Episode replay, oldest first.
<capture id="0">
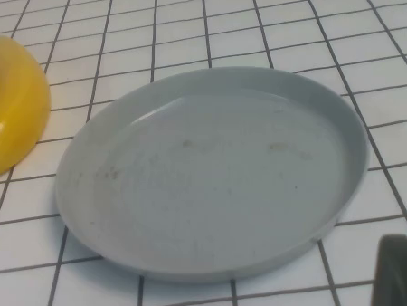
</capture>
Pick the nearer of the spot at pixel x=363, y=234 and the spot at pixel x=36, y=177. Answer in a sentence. The spot at pixel x=363, y=234 is closer.
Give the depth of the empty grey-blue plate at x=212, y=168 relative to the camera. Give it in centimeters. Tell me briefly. Roughly 35.7 cm from the viewpoint.
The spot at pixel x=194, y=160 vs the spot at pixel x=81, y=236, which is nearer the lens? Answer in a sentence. The spot at pixel x=81, y=236 sits closer.
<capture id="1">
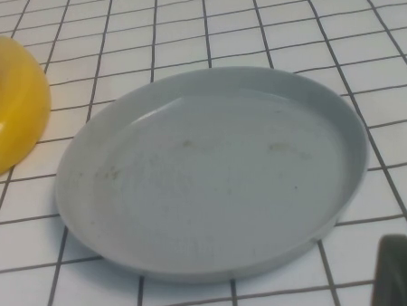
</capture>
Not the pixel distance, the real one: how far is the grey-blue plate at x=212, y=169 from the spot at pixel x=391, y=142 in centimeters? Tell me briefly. Approximately 11.5 cm.
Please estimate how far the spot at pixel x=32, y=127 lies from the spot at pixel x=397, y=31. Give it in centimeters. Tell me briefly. Around 29.7 cm, point to point.
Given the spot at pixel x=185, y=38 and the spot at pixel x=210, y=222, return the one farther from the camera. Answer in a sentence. The spot at pixel x=185, y=38 is the farther one.
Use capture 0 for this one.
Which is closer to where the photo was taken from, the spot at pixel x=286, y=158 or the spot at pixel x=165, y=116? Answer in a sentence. I'd say the spot at pixel x=286, y=158.
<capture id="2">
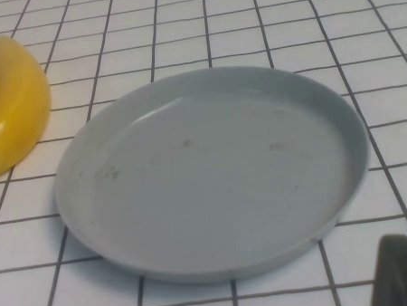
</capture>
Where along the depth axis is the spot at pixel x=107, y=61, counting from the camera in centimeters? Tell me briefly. About 50.0 cm.
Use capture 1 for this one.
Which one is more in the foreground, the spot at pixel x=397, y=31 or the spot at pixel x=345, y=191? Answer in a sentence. The spot at pixel x=345, y=191 is closer.
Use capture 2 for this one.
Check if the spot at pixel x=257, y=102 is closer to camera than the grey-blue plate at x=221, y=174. No
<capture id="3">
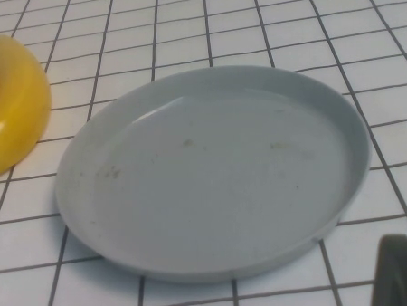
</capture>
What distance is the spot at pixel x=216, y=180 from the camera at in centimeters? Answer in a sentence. The spot at pixel x=216, y=180 sits about 34.6 cm away.
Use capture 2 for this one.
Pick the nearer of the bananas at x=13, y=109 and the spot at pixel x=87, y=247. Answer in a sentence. The nearer one is the spot at pixel x=87, y=247.
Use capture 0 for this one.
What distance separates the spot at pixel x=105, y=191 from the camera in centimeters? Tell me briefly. Approximately 35.8 cm.
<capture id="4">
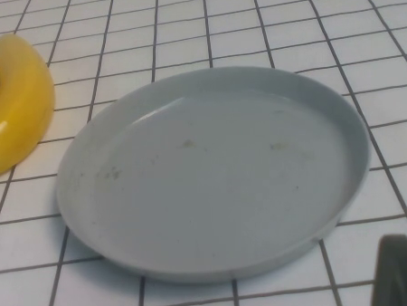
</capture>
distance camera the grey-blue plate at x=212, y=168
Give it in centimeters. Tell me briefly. Around 35.7 cm.
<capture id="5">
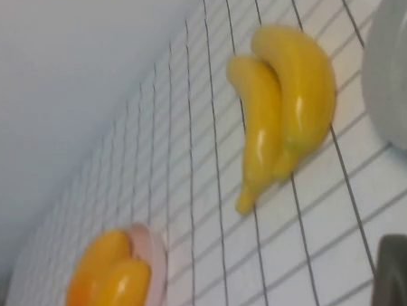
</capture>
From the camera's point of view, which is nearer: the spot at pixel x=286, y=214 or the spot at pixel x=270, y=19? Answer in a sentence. It's the spot at pixel x=286, y=214.
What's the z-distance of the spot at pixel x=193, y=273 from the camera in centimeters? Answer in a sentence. It's roughly 53.1 cm from the lens.
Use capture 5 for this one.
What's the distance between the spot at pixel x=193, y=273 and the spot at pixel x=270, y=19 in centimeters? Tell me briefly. Around 27.8 cm, point to point.
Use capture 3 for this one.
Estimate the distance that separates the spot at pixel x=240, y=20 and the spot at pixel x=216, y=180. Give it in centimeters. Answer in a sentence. I'd say 22.0 cm.
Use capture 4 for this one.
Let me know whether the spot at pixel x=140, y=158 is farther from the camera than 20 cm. Yes
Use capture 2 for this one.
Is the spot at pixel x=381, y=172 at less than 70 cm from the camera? Yes
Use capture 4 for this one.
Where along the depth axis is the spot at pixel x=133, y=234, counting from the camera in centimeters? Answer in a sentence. Its depth is about 32.3 cm.
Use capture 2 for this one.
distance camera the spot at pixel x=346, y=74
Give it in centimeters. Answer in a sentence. The spot at pixel x=346, y=74 sits about 41.6 cm away.
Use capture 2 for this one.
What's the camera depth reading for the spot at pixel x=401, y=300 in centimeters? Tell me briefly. Depth: 4.9 cm.
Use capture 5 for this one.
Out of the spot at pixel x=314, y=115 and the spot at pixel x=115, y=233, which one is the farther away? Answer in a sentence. The farther one is the spot at pixel x=115, y=233.
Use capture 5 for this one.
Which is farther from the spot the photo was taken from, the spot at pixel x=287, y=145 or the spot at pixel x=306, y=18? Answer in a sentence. The spot at pixel x=306, y=18 is more distant.
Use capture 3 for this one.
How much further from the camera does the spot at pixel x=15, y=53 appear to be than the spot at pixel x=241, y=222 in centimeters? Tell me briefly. By about 14.6 cm.
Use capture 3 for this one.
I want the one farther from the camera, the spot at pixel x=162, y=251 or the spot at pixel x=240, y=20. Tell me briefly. Farther: the spot at pixel x=240, y=20
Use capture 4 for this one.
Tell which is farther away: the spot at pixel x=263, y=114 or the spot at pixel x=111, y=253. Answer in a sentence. The spot at pixel x=263, y=114, it's more distant.
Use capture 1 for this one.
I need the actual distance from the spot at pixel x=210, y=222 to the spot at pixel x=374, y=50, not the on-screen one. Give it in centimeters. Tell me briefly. About 21.3 cm, straight-line.
